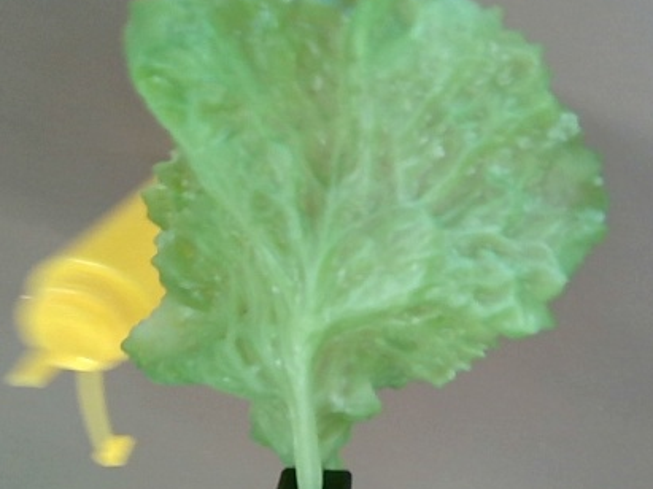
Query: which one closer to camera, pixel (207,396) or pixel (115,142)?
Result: pixel (115,142)
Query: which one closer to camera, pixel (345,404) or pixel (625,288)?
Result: pixel (345,404)
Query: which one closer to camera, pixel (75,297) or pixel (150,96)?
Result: pixel (150,96)
